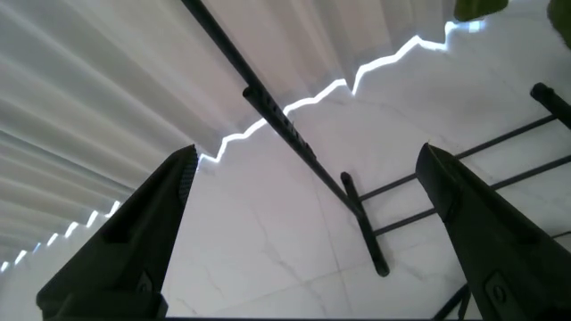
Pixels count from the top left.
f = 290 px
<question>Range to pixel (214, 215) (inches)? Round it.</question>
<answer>56</answer>
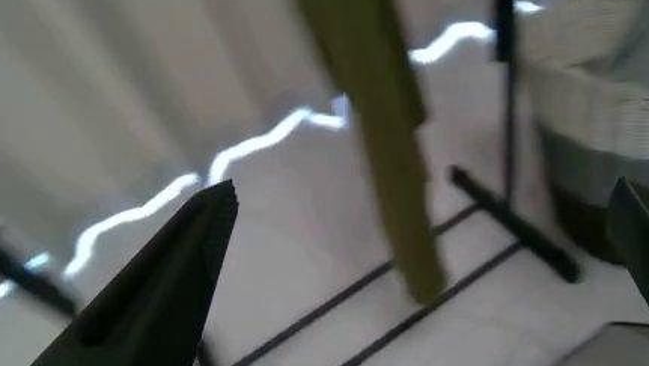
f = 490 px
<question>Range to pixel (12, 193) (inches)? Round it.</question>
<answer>49</answer>
